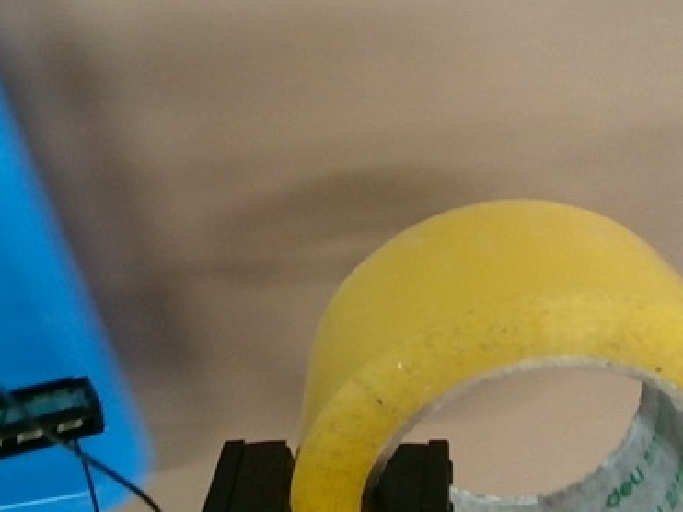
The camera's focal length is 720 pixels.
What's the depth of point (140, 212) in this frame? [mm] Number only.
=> 282
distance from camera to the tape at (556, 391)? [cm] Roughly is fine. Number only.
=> 32
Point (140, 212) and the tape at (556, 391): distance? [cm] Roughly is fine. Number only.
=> 19
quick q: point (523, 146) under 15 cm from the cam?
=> no
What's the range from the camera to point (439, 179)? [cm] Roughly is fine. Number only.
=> 27
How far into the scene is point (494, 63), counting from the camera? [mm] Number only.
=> 253
